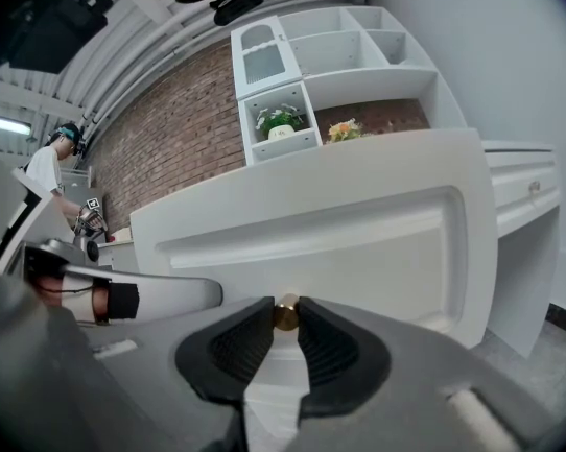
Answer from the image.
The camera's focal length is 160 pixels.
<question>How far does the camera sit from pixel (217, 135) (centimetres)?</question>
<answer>It's about 93.8cm away.</answer>
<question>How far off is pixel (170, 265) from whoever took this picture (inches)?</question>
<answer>It's 5.5in away.</answer>
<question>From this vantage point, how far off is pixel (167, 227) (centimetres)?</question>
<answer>13.4cm.</answer>
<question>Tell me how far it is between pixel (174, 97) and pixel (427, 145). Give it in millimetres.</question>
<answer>That's roughly 1791mm.</answer>
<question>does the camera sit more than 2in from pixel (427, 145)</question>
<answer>Yes</answer>
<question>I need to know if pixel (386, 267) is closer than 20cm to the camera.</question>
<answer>Yes</answer>
